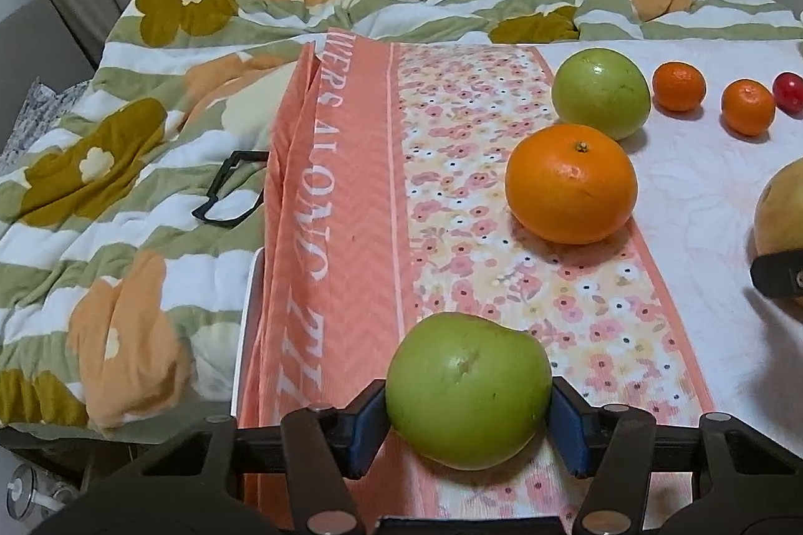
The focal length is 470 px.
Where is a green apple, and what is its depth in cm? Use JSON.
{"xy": [467, 382], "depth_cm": 12.1}
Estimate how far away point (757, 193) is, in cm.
22.1
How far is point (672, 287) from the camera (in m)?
0.192
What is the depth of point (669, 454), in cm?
9.7
